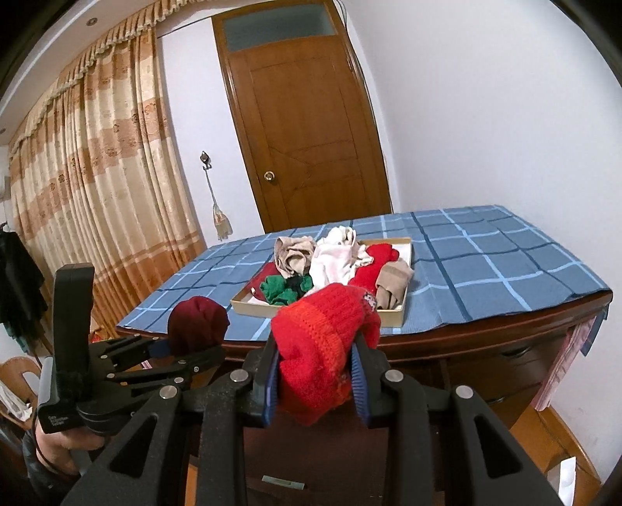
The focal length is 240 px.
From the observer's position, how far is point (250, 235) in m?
1.669

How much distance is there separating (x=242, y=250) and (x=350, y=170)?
1082mm

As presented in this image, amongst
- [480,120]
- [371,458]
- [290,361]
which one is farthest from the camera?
[480,120]

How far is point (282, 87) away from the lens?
1.237 meters

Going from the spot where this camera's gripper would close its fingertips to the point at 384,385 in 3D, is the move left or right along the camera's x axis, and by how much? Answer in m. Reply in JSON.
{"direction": "right", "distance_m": 0.022}

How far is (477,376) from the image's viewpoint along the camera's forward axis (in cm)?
35.5

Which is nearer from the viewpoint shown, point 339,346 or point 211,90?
point 339,346

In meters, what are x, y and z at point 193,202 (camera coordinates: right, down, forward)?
(-0.865, -0.471, 1.504)

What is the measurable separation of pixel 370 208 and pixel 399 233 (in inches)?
44.75

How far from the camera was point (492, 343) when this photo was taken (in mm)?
269

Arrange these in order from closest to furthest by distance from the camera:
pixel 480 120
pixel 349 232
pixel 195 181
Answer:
pixel 349 232 < pixel 480 120 < pixel 195 181

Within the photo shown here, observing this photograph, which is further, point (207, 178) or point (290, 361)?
point (207, 178)

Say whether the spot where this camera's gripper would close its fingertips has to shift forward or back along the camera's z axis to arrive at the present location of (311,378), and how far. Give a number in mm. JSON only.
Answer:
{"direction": "back", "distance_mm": 43}

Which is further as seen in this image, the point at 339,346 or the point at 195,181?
the point at 195,181

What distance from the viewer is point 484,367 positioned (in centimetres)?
34.2

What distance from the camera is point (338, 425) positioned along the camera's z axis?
34.2 cm

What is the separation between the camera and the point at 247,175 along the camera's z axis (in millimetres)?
1481

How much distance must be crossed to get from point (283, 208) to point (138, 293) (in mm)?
1375

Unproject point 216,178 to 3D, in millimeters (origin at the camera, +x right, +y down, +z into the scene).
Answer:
(-676, -614, 1462)

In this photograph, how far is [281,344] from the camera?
93mm

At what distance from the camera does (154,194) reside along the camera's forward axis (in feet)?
4.248

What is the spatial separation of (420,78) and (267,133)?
100.5 cm

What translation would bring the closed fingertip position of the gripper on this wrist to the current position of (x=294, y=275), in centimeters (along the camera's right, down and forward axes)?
(-3.7, -2.4, 29.4)

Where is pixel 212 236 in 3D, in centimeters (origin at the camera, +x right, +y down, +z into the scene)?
(-75.3, -23.7, 163.1)

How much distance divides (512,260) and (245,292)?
21.70 inches

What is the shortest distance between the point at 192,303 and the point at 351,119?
162.4 centimetres

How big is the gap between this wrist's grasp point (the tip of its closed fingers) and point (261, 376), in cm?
5.6
